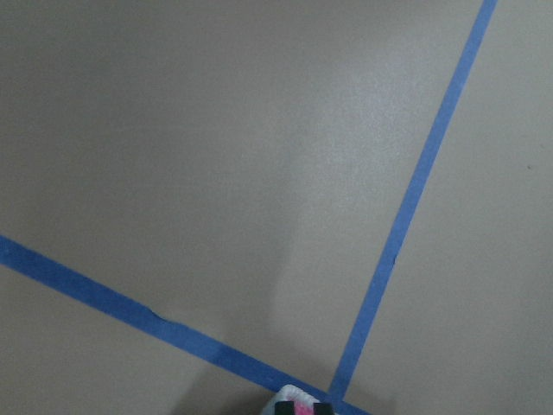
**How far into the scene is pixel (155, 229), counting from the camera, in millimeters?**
186 mm

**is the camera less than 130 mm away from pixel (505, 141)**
nope

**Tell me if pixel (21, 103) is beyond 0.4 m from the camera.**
nope

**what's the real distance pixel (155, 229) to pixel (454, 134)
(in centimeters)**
18.7 cm

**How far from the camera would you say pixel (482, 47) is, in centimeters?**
26.4 cm

